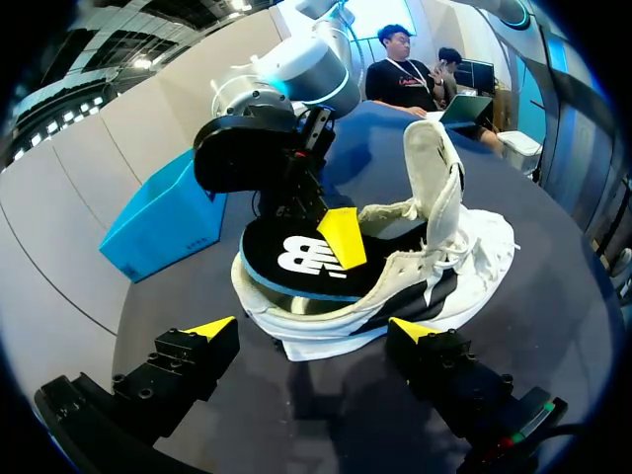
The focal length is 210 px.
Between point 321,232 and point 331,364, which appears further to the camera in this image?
point 331,364

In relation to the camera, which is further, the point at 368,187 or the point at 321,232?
the point at 368,187

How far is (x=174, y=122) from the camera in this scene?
5.923 ft

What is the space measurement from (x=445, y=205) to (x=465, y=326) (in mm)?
155

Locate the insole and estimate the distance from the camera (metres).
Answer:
(296, 262), 0.126 metres

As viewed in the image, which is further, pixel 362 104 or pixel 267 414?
pixel 362 104

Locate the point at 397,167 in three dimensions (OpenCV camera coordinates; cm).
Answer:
(16.3, -14.5, 36.7)

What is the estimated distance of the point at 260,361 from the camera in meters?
0.199

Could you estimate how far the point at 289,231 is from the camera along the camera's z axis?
141 millimetres

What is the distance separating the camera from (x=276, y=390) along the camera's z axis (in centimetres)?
17.2

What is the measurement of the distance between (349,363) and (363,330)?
0.058m

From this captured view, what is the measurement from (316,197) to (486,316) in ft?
0.688

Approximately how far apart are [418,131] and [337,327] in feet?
0.455

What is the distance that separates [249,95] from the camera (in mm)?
179

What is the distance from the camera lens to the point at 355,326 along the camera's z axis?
0.450 ft

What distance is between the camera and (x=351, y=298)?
122 millimetres

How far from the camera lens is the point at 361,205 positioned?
0.320 m

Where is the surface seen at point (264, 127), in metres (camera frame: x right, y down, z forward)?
(-0.039, -0.089, 0.143)
